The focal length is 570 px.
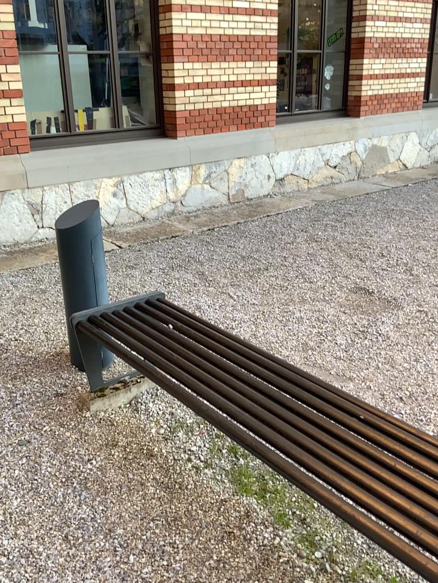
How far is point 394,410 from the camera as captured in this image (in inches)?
115

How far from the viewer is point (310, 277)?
474cm

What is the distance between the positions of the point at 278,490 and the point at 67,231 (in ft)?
5.50

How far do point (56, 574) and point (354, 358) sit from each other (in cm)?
210

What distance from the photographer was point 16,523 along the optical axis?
220cm

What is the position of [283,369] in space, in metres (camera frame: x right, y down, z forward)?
(0.26, 0.32, 2.34)

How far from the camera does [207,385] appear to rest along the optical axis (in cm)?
222

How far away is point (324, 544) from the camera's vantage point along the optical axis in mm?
2097

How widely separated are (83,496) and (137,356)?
1.97ft

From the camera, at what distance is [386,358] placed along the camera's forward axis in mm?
3455

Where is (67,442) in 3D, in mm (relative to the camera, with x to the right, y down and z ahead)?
(-704, 701, 2672)

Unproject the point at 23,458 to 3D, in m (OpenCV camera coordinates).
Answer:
(-0.87, 0.74, 2.55)

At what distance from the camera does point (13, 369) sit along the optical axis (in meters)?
3.29

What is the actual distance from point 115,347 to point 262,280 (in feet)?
7.60

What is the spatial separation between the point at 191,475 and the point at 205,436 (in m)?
0.28

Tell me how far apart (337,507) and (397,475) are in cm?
24

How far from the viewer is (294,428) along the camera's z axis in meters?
1.95

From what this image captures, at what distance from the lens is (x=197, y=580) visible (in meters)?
1.97
